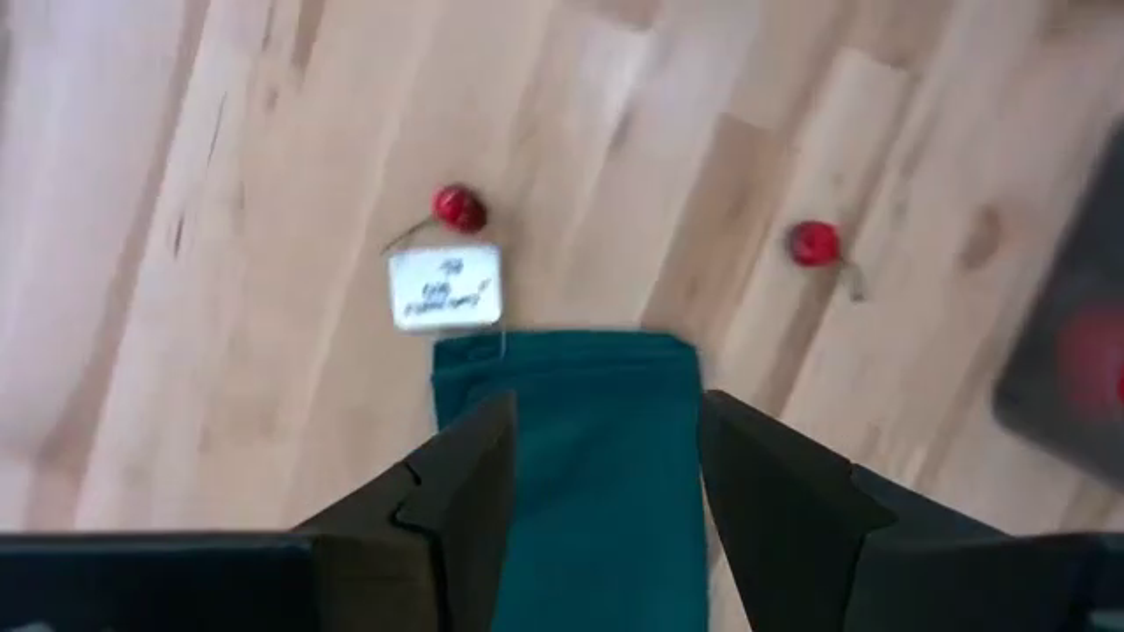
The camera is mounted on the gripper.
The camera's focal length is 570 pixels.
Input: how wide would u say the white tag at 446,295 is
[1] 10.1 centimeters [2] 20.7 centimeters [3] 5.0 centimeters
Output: [3] 5.0 centimeters
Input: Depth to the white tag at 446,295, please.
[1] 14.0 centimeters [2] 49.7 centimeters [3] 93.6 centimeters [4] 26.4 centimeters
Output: [4] 26.4 centimeters
